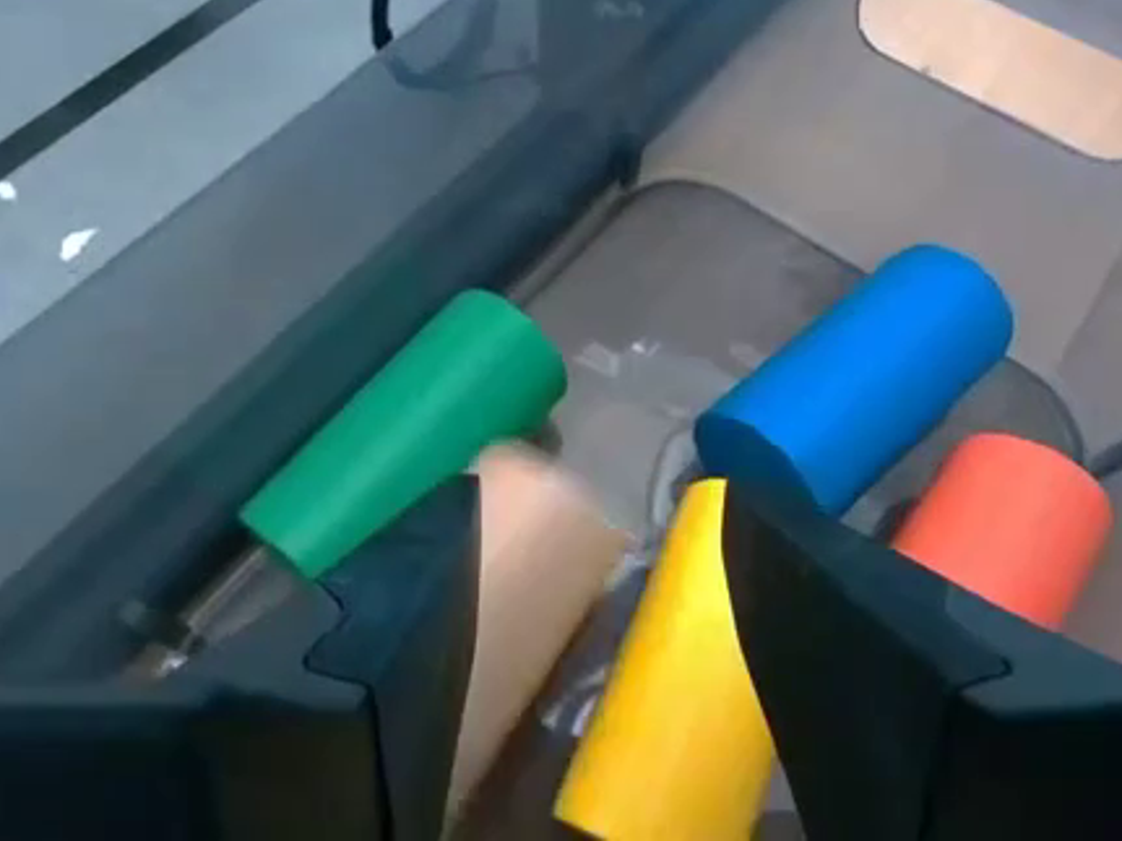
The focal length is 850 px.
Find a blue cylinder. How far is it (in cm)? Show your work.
Position in the image: (852, 384)
Edges: (804, 328), (917, 444)
Apparent size = √((917 - 804)² + (444 - 328)²) = 162 px
Physical size ≈ 3.0 cm
Distance from the camera = focal length · physical size / apparent size = 850 · 3.0 / 162 = 15.7 cm
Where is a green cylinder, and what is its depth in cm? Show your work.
Position in the image: (404, 433)
Edges: (289, 564), (534, 323)
Apparent size = √((534 - 289)² + (564 - 323)²) = 344 px
Physical size ≈ 6.1 cm
Distance from the camera = focal length · physical size / apparent size = 850 · 6.1 / 344 = 15.1 cm
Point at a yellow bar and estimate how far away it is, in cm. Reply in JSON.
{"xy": [672, 683], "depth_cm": 12.8}
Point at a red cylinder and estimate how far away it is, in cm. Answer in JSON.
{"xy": [1003, 524], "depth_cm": 14.1}
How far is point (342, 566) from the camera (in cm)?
7.9
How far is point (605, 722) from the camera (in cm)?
13.0
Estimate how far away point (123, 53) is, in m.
1.492
